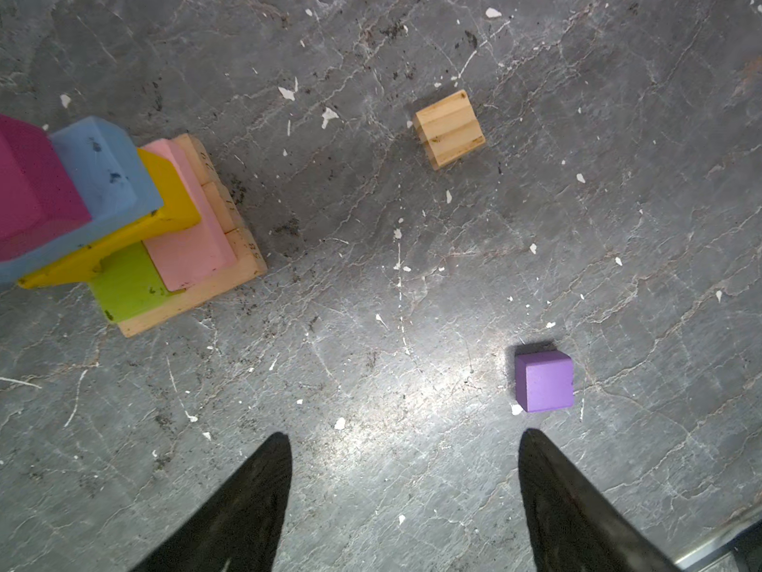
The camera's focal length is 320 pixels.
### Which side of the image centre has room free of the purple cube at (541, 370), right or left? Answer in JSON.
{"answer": "left"}

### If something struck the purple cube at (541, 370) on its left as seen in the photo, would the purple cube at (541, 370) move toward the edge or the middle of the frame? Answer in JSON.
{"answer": "the edge"}

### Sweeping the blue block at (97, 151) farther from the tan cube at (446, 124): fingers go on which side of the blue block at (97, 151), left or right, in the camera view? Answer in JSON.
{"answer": "right"}

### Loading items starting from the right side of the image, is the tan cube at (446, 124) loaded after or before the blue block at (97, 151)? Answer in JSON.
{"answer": "before"}

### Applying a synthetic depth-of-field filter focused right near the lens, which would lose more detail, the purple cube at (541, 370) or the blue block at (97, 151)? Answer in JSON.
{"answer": "the purple cube"}

